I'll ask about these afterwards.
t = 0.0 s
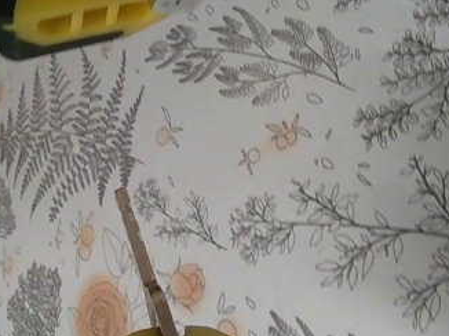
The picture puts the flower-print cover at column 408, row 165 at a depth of 16.3 cm.
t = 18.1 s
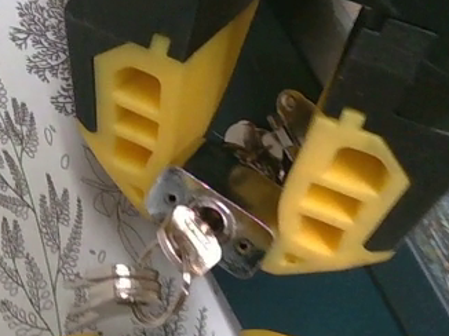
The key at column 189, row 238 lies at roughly 12.3 cm from the camera.
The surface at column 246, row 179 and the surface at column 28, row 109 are 8.4 cm apart.
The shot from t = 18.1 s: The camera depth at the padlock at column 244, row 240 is 12.8 cm.
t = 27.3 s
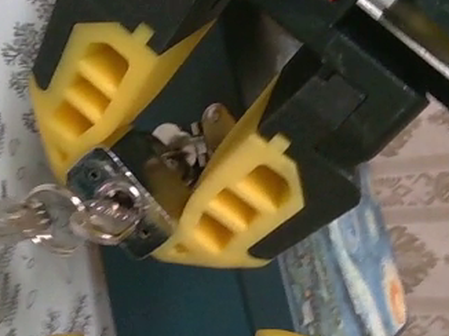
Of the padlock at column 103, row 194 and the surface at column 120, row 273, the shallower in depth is the padlock at column 103, row 194.
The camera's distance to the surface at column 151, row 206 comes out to 13.4 cm.
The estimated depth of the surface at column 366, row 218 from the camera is 24.8 cm.
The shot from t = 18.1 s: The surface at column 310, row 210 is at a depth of 11.4 cm.
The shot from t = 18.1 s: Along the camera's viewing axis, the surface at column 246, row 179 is 13.4 cm out.
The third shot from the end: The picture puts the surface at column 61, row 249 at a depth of 27.4 cm.
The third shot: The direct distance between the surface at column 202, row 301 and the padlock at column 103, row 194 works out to 6.6 cm.
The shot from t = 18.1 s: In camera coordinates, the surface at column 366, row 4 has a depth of 7.8 cm.
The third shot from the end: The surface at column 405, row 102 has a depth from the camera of 16.6 cm.
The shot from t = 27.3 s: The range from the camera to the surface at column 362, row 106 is 10.1 cm.
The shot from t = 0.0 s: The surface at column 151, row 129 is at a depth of 24.2 cm.
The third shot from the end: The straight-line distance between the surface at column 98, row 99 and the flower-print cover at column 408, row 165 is 16.6 cm.
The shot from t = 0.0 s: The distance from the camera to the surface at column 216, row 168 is 21.2 cm.
